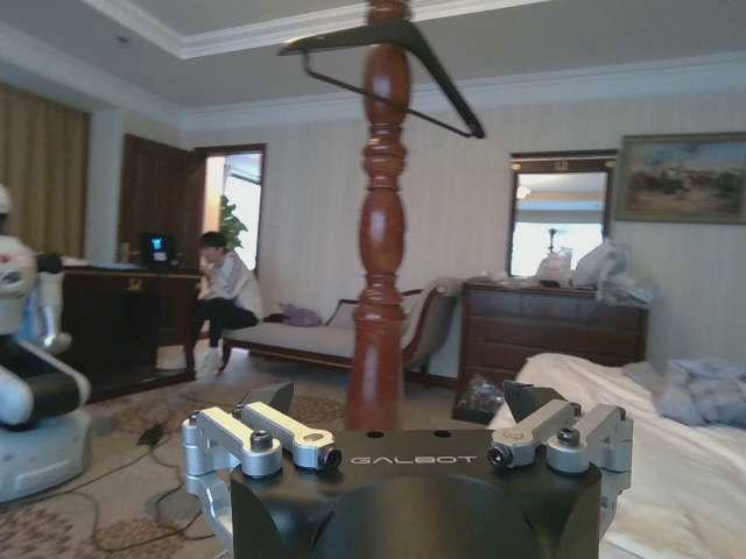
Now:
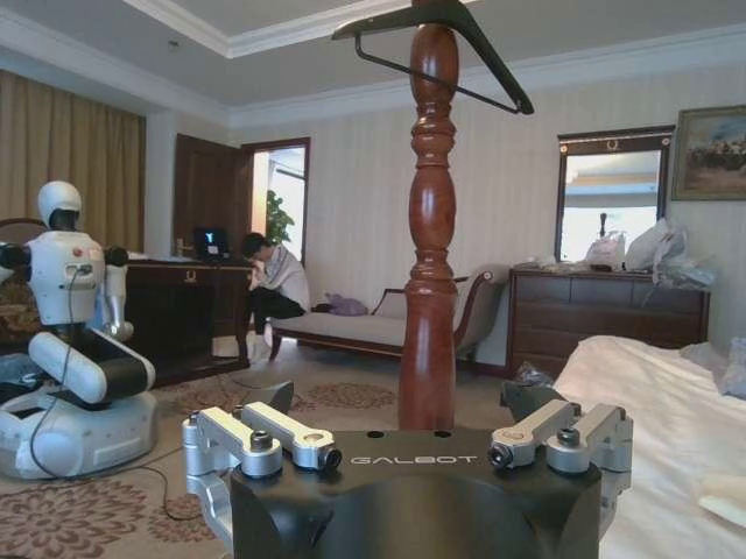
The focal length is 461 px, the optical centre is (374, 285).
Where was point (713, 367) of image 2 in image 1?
[652, 387]
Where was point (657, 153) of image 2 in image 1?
[603, 174]
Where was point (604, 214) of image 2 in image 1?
[553, 230]
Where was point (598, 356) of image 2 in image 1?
[545, 375]
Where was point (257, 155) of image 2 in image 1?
[210, 159]
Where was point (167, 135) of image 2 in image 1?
[113, 134]
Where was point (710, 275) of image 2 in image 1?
[649, 293]
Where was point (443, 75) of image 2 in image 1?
[394, 96]
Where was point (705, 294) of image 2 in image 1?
[644, 311]
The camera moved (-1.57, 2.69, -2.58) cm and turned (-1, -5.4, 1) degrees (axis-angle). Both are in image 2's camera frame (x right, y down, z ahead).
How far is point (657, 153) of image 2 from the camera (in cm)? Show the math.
In image 1: (603, 174)
Lens distortion: small
With the camera's turn undone = (603, 174) rotated by (1, 5.4, -1) degrees = (659, 155)
Disparity in x = 659 - 657 = 2 px, too small to triangulate
Depth ≈ 310.3 cm
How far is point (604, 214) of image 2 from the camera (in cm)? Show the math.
In image 1: (553, 230)
Lens distortion: small
With the camera's turn undone = (553, 230) rotated by (1, 5.4, -1) degrees = (604, 216)
Disparity in y = 216 - 214 = 2 px, too small to triangulate
Depth ≈ 325.8 cm
